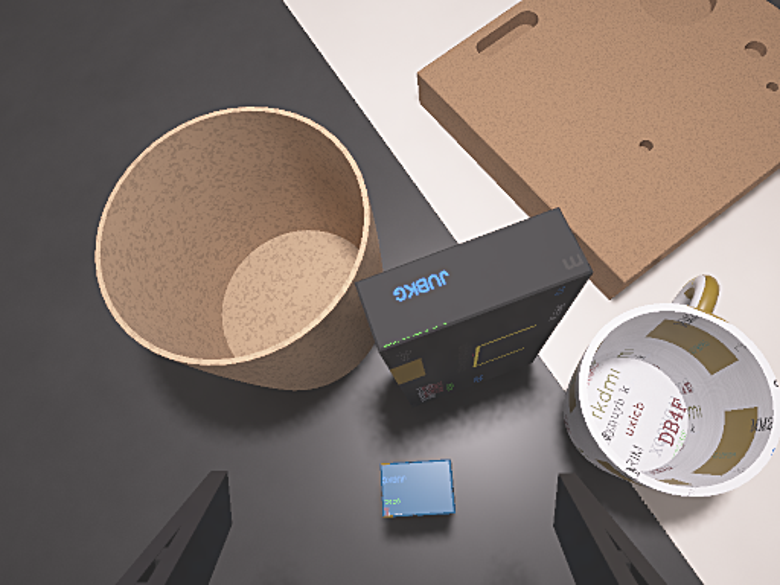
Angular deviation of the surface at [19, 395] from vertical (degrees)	90°
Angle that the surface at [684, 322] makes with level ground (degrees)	86°
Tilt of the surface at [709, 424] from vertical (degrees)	6°
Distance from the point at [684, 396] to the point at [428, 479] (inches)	6 inches
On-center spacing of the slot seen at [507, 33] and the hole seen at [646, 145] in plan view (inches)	5 inches
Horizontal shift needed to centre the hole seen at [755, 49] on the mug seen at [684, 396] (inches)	9 inches
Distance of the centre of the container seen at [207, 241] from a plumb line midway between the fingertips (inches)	5 inches
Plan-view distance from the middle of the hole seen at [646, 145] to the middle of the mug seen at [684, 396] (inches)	6 inches
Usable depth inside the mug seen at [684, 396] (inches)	3 inches
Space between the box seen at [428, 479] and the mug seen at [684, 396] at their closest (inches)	2 inches
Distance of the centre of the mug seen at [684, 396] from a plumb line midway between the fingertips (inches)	5 inches
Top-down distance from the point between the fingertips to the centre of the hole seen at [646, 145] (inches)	9 inches
